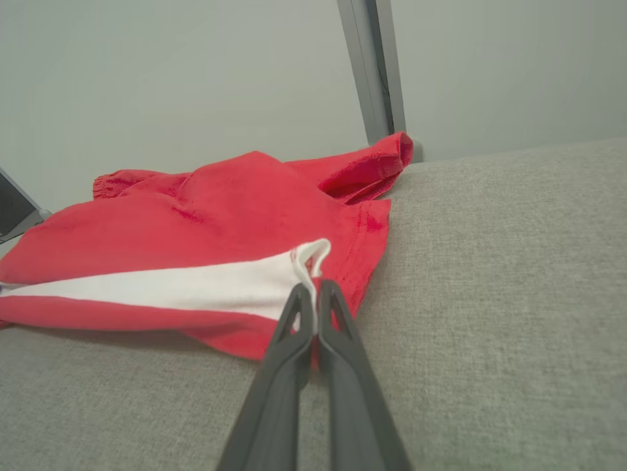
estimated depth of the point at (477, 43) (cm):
45
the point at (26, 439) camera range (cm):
14
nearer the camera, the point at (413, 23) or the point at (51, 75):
point at (413, 23)
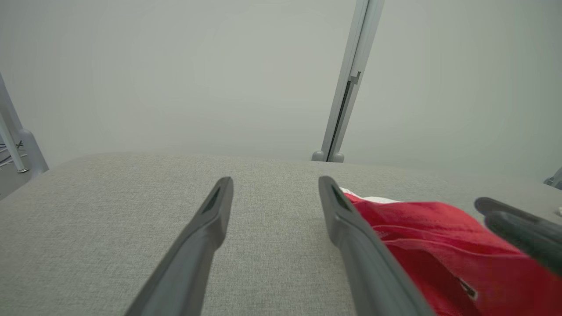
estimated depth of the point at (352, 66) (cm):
63
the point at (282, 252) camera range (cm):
22
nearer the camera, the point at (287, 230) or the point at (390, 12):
point at (287, 230)
